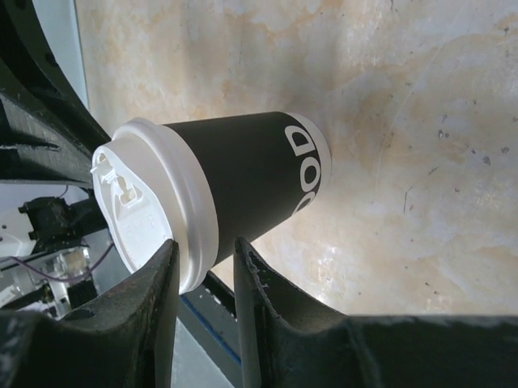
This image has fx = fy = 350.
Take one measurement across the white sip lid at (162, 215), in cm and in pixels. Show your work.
Physical size ≈ 8.2 cm
Opposite edges: (124, 125), (193, 289)
Size in the image = √((193 − 124)² + (289 − 125)²) = 178 px
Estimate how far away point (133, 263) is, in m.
0.188
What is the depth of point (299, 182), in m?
0.191
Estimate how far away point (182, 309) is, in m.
0.495
